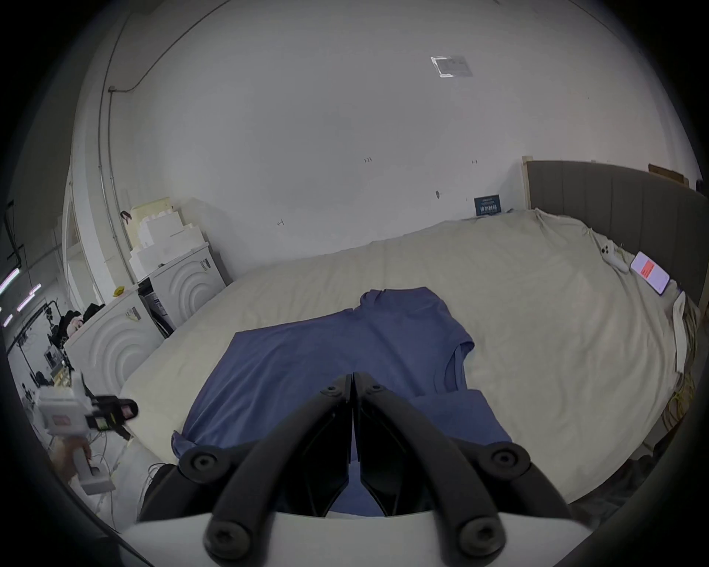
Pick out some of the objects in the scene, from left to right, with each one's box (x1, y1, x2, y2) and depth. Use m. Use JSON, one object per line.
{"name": "white washing machine", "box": [149, 243, 225, 329], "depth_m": 1.025}
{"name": "blue shirt", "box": [172, 288, 474, 458], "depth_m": 0.395}
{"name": "dark blue box", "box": [474, 195, 501, 216], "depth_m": 1.047}

